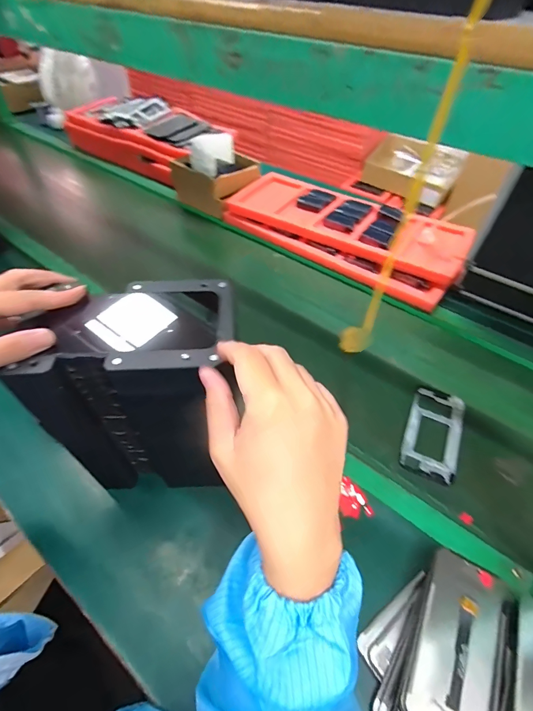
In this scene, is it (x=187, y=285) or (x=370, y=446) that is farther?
(x=370, y=446)

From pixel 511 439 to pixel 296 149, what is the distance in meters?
1.95

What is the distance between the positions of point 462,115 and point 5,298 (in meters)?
0.35

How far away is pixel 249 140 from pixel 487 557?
2133 millimetres

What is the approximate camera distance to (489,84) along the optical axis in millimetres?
189

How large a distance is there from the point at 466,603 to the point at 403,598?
63 mm

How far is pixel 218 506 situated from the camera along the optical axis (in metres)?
0.46

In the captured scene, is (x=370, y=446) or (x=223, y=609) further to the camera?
(x=370, y=446)

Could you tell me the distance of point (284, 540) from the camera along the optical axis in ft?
0.72

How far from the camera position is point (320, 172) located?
2.07 m

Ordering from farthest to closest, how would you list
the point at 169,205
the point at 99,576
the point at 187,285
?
the point at 169,205
the point at 99,576
the point at 187,285

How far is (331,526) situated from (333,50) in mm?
311

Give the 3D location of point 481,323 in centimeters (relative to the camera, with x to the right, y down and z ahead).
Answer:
(42.9, -6.4, 70.4)

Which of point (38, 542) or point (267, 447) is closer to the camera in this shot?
point (267, 447)

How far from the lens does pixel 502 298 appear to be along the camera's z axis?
67.8cm

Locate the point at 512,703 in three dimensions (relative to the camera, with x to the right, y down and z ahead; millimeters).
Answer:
(217, 307, 312)

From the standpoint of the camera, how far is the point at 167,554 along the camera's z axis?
0.43 meters

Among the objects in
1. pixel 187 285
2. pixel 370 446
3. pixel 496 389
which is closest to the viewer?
pixel 187 285

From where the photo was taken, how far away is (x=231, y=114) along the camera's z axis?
6.156 feet

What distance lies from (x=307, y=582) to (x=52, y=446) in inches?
17.23

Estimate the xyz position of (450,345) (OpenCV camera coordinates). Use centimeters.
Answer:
(35.2, -1.9, 67.8)

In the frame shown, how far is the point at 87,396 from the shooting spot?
0.34m

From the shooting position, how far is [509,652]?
1.113 ft
